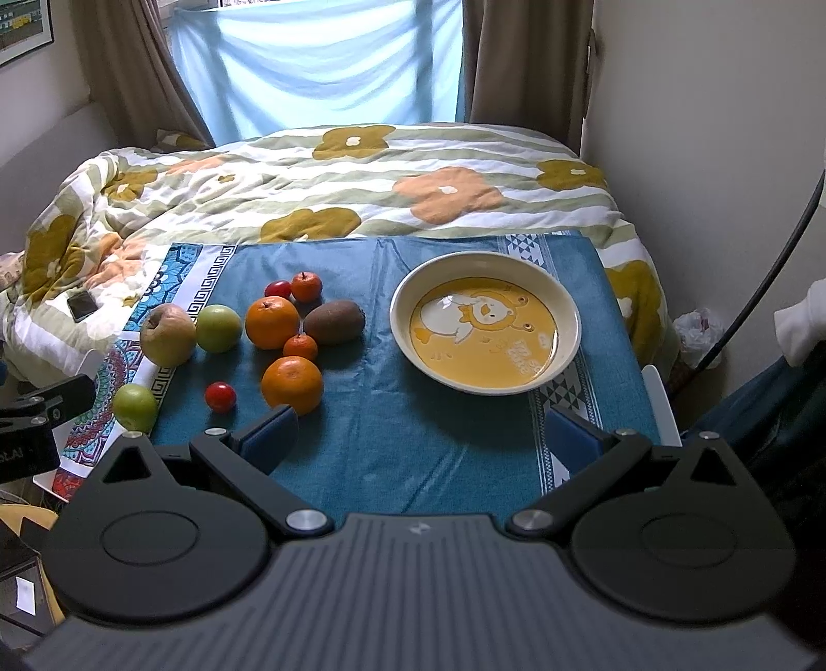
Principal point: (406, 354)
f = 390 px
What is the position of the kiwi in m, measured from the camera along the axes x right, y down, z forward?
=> [-0.086, 0.005, 0.396]
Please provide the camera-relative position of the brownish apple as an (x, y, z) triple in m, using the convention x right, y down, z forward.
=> [-0.270, 0.019, 0.355]
